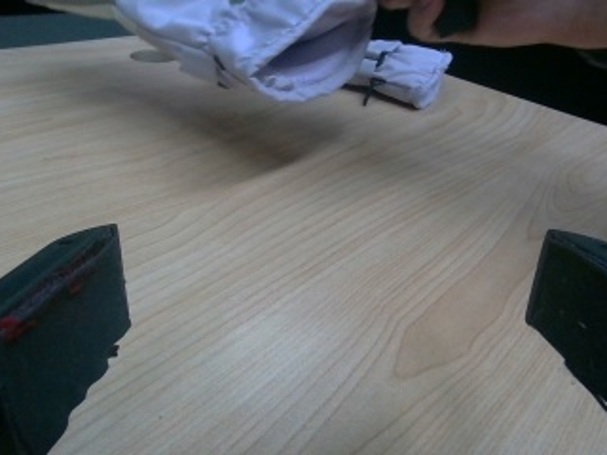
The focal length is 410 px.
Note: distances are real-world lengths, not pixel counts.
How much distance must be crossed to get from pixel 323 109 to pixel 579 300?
0.976ft

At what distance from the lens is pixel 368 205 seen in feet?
0.783

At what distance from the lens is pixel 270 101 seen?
351 millimetres

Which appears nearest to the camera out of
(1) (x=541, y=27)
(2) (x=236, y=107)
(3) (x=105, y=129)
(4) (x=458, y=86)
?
(1) (x=541, y=27)

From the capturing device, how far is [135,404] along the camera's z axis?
0.424ft

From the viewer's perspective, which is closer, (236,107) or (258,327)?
(258,327)

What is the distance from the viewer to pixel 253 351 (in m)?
0.151

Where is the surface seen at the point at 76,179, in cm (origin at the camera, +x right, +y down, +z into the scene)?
(-12.8, -2.7, 22.7)

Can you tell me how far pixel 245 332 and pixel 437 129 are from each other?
0.254 m

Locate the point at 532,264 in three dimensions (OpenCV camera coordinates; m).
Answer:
(0.115, 0.019, 0.211)

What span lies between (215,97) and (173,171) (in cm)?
12.6

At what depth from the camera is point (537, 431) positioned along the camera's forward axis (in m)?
0.139

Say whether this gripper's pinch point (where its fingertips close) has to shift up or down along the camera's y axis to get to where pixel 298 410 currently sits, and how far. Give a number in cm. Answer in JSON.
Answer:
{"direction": "down", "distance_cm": 5.3}

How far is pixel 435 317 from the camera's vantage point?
0.175m

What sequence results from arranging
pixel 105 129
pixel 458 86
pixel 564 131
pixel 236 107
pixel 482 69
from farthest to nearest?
pixel 482 69 → pixel 458 86 → pixel 564 131 → pixel 236 107 → pixel 105 129

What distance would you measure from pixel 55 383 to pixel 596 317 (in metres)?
0.091

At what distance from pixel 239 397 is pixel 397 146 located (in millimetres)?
224

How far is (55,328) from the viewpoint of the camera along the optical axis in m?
0.062

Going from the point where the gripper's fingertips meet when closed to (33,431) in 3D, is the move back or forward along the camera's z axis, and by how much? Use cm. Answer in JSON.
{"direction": "back", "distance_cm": 5.6}

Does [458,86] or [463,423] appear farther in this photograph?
[458,86]

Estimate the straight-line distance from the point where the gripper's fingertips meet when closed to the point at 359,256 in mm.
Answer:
90

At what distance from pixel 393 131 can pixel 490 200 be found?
0.100 m

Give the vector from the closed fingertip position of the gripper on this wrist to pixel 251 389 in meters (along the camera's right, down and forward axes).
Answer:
(-0.023, 0.047, 0.025)

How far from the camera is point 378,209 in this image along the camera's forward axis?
236 mm

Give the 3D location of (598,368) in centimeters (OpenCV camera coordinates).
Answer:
(5.2, 2.5, 7.4)

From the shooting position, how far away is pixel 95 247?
7.4 centimetres

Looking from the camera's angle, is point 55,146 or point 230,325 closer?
point 230,325
